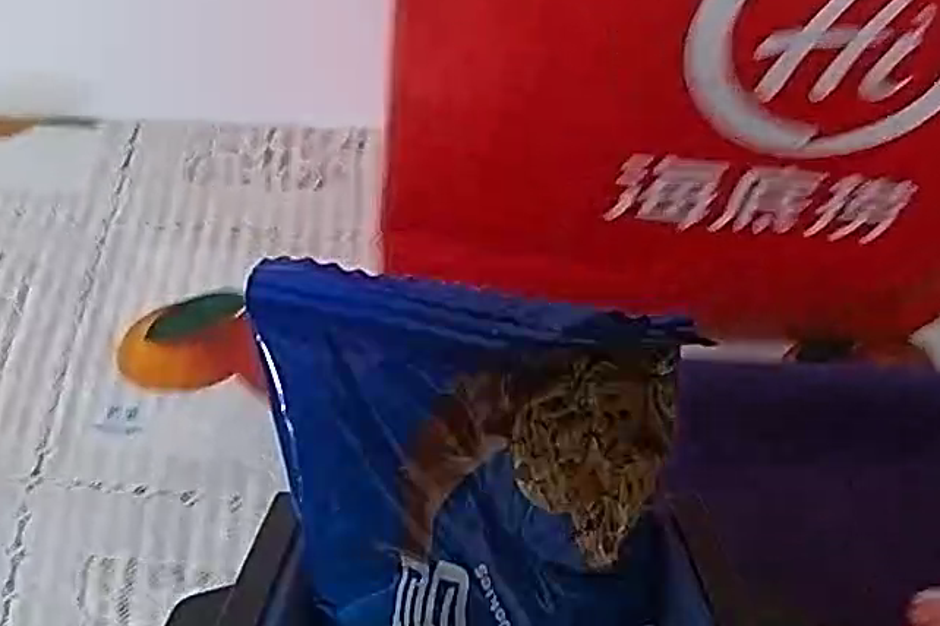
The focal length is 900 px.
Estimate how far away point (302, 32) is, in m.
0.348
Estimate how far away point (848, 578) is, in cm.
27.1
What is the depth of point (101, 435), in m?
0.276
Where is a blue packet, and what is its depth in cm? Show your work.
Position in the image: (464, 518)
Edge pixels: (290, 497), (665, 478)
Span in pixels = √((665 - 290)² + (497 - 478)²) = 375 px
Actual span ≈ 4.4 cm
Distance from the camera = focal length · actual span / span in pixels = 900 · 4.4 / 375 = 10.6 cm
